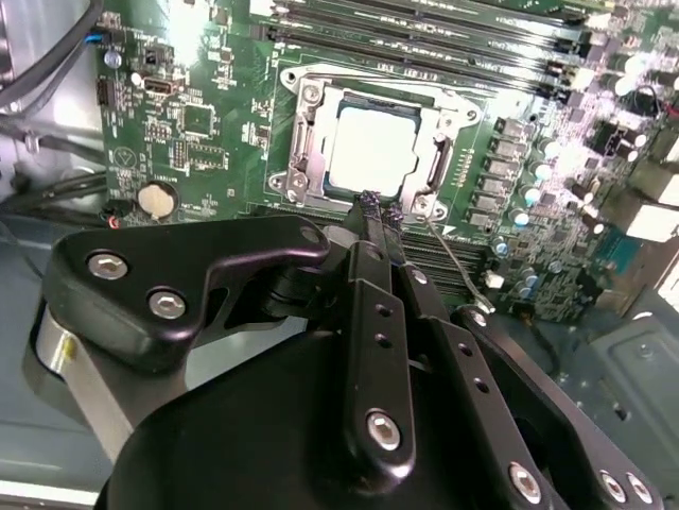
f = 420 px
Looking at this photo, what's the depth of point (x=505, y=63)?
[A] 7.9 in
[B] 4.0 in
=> [A] 7.9 in
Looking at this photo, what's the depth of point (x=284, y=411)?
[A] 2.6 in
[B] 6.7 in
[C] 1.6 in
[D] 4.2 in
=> [A] 2.6 in
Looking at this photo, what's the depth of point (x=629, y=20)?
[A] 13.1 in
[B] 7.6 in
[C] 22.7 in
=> [B] 7.6 in
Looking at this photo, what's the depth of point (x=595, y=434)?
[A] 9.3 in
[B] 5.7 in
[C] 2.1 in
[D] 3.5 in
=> [D] 3.5 in
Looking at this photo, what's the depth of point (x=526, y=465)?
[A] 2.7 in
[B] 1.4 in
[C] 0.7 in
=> [A] 2.7 in
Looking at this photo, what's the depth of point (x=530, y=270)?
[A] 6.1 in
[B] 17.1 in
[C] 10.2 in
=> [C] 10.2 in
